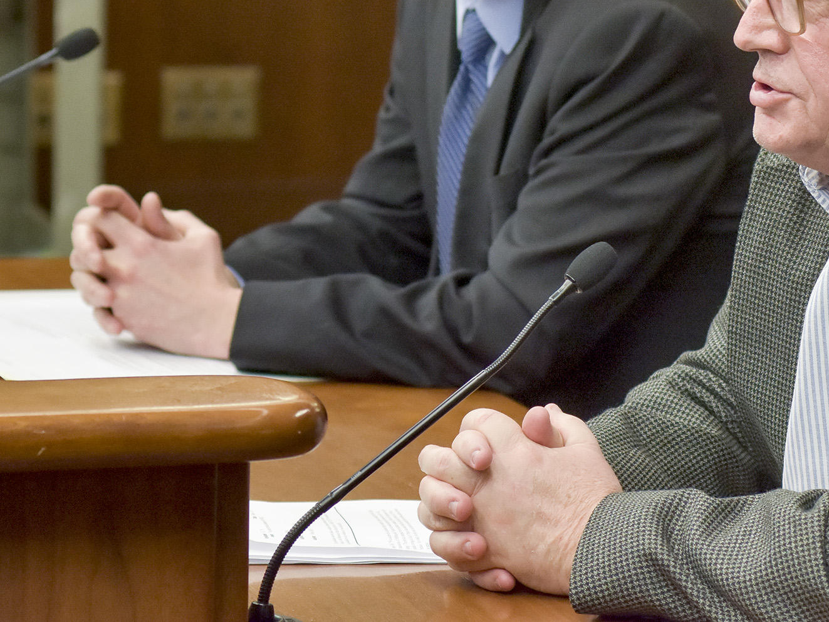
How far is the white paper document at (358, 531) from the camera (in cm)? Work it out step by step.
Opposite edges: (248, 533), (429, 530)
Actual span ~ 11.8 cm
Span in the image = sqrt((429 - 248)**2 + (533 - 530)**2) = 181 px
Focal length ~ 5280 px
Depth = focal length * actual span / span in the image = 5280 * 11.8 / 181 = 344.2 cm
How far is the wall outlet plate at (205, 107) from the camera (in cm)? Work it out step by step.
Opposite edges: (161, 101), (258, 101)
Actual span ~ 10.6 cm
Span in the image = 258 - 161 = 97 px
Depth = focal length * actual span / span in the image = 5280 * 10.6 / 97 = 577.0 cm
